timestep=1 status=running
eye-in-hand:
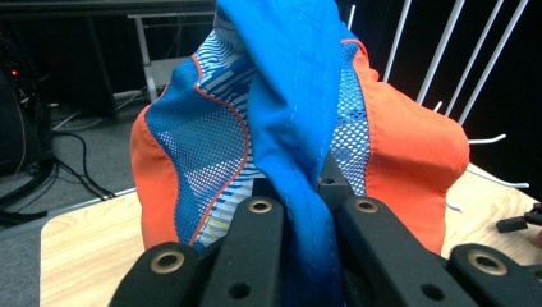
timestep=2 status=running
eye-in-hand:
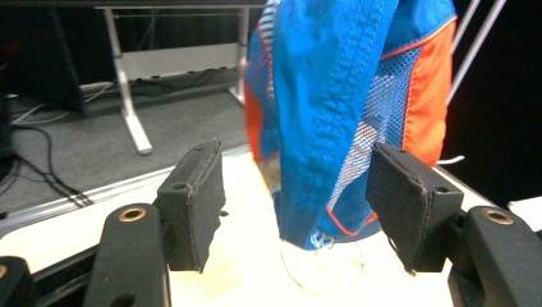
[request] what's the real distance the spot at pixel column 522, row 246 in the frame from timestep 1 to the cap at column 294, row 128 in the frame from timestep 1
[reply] distance from the spot at pixel column 522, row 246 in the frame from timestep 1 to the cap at column 294, row 128 in the frame from timestep 1 is roughly 57.2cm
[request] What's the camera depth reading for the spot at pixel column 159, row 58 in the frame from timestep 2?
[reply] Looking through the camera, the spot at pixel column 159, row 58 in the frame from timestep 2 is about 155.8cm away.
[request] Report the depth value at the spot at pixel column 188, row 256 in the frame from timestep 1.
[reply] Looking through the camera, the spot at pixel column 188, row 256 in the frame from timestep 1 is about 6.0cm away.
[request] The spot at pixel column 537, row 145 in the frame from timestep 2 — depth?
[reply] From where the picture was taken, the spot at pixel column 537, row 145 in the frame from timestep 2 is about 97.6cm away.
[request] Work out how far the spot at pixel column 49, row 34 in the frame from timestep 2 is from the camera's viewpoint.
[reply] The image puts the spot at pixel column 49, row 34 in the frame from timestep 2 at a depth of 124.3cm.
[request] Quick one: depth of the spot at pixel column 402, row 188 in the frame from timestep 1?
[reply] The spot at pixel column 402, row 188 in the frame from timestep 1 sits 12.9cm from the camera.
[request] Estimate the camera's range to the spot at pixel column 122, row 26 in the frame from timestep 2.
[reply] The distance between the lens and the spot at pixel column 122, row 26 in the frame from timestep 2 is 152.5cm.
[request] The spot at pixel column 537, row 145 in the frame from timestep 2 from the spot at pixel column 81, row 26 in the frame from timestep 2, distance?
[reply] The vector from the spot at pixel column 537, row 145 in the frame from timestep 2 to the spot at pixel column 81, row 26 in the frame from timestep 2 has a length of 226.1cm.
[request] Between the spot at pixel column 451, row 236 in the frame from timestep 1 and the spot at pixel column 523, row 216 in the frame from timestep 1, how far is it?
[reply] From the spot at pixel column 523, row 216 in the frame from timestep 1 to the spot at pixel column 451, row 236 in the frame from timestep 1 it is 12.2cm.
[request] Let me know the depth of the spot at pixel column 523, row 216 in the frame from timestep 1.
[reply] The camera's distance to the spot at pixel column 523, row 216 in the frame from timestep 1 comes out to 45.5cm.
